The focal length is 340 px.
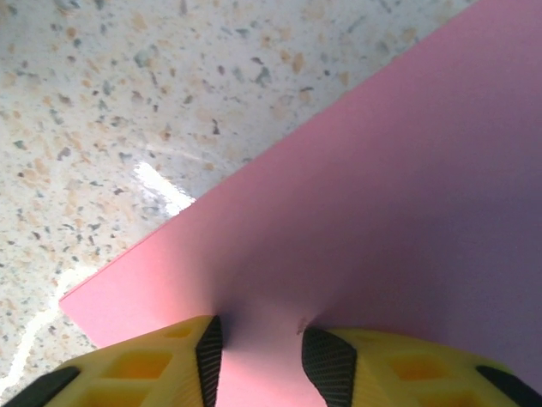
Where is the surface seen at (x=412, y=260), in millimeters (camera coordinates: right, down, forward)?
(31, 13, 74)

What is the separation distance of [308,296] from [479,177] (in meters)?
0.046

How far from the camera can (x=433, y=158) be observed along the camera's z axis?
0.066 meters

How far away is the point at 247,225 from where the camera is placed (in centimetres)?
8.1

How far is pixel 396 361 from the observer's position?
2.65 inches

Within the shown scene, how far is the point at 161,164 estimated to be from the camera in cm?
8.1

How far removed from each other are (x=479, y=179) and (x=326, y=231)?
0.106 ft

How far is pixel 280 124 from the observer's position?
0.232 feet

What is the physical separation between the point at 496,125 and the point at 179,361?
75 millimetres

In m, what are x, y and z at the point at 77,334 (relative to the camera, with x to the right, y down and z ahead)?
(-0.063, 0.043, 0.108)

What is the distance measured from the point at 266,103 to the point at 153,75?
2.6 centimetres

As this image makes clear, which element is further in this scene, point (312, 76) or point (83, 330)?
point (83, 330)

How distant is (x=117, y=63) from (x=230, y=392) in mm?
95

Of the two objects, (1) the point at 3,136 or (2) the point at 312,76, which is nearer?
(2) the point at 312,76

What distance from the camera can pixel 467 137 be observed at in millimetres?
63

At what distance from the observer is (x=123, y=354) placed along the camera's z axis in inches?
2.66

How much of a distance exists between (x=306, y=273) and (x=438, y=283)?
3.0cm

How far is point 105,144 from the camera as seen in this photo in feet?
0.270

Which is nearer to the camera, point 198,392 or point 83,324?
point 198,392

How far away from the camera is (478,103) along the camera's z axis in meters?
0.061

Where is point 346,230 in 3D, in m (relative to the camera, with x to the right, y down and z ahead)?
(0.017, 0.006, 0.075)
